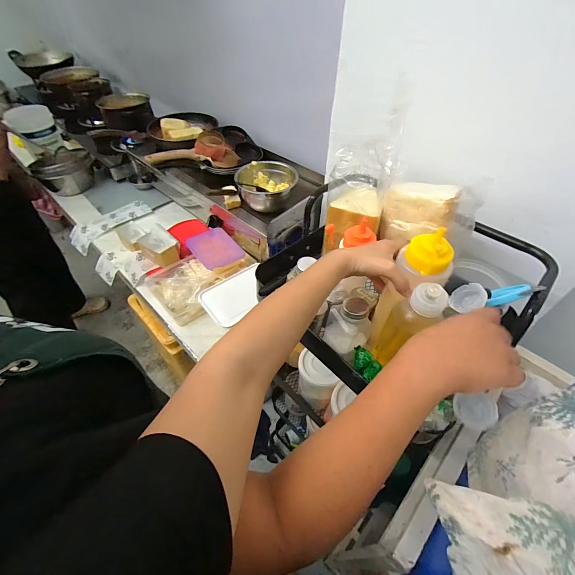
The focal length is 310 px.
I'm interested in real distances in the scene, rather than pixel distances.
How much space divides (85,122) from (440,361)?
176.8 centimetres

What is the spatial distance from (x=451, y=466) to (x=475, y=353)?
29.0cm

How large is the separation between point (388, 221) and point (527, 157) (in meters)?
0.310

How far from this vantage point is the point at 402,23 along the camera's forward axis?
57.9 centimetres

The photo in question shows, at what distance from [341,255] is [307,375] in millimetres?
351

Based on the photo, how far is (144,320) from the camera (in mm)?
1176

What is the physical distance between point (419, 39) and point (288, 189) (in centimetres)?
41.1

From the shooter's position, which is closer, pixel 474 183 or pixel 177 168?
pixel 474 183

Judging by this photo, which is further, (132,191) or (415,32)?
(132,191)

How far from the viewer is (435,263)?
1.310 ft

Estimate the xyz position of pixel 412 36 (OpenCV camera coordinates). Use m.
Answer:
(0.238, -0.478, 0.586)

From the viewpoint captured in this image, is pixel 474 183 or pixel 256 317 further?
pixel 474 183

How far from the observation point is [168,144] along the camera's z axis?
109.4 centimetres

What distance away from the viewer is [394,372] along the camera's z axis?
0.289 metres

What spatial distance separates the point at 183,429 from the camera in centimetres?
20.8

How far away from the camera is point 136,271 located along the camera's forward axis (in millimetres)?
902

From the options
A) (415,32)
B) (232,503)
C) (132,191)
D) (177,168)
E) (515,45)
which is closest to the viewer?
(232,503)

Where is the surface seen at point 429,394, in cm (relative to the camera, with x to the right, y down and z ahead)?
(12.8, 9.6, 27.8)

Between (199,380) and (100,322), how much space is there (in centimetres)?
156.7

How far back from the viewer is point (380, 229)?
0.542 metres

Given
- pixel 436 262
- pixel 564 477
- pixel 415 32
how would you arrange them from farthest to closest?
1. pixel 415 32
2. pixel 436 262
3. pixel 564 477

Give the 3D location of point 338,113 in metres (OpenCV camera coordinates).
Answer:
(0.117, -0.399, 0.707)

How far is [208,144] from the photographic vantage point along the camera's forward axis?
100.0 cm
